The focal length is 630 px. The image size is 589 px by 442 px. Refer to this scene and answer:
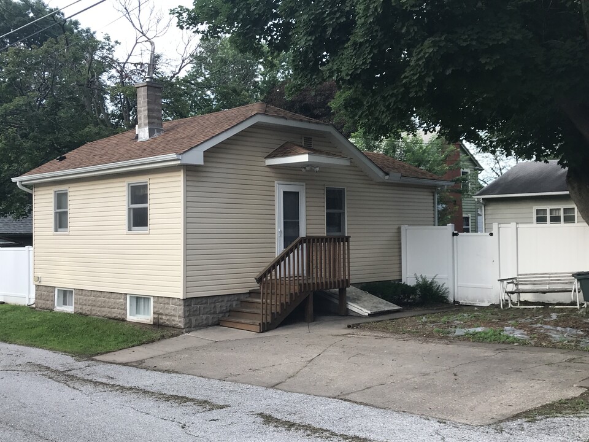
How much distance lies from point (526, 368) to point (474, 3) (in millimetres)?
5729

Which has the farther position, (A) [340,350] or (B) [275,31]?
(B) [275,31]

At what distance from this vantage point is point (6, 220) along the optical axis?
29.9 meters

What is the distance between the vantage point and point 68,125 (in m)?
25.0

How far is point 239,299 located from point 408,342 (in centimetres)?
411

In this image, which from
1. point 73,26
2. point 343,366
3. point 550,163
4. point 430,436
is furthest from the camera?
point 73,26

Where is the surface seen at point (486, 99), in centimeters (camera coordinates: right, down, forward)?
(344, -217, 1123)

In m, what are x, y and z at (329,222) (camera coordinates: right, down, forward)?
(0.86, 0.04, 15.26)

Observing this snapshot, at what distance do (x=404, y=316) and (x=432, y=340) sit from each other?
2.80 metres

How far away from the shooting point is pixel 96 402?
7.37m

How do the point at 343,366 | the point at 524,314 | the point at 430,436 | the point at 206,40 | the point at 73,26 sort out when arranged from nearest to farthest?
the point at 430,436, the point at 343,366, the point at 524,314, the point at 206,40, the point at 73,26

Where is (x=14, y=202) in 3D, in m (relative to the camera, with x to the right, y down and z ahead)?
(-10.74, -0.72, 24.05)

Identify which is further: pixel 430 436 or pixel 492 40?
pixel 492 40

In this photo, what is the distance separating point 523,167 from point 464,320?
1325 centimetres

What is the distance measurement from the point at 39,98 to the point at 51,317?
15.2 metres

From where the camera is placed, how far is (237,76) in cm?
4147

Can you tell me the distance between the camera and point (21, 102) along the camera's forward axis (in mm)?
23734

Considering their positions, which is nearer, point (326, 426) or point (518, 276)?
point (326, 426)

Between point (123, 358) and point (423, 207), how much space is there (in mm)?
10450

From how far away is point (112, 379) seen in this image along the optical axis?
8828 mm

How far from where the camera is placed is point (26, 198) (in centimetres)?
2402

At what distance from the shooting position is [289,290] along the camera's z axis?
491 inches

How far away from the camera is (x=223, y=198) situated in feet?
42.8
